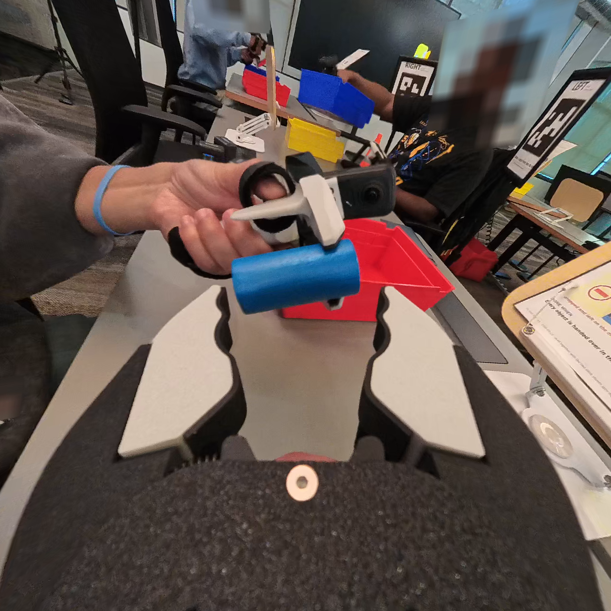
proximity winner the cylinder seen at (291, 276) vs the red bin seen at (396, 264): the cylinder
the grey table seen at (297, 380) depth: 33.7 centimeters
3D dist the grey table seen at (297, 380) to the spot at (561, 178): 296.0 centimeters
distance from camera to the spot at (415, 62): 141.9 centimeters
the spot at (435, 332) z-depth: 9.4 centimeters
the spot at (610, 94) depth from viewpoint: 423.1 centimeters
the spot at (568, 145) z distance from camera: 255.6 centimeters
